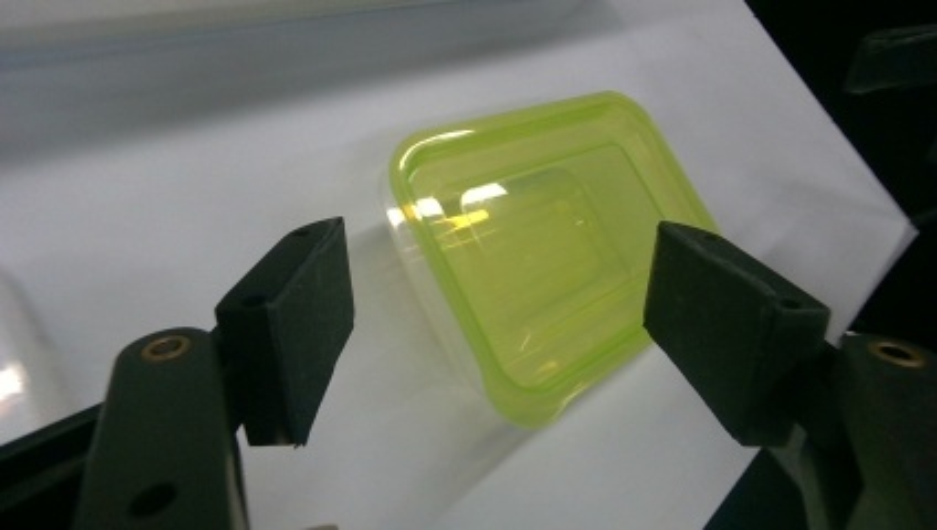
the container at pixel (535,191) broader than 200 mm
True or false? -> false
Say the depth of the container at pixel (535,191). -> 26.1 cm
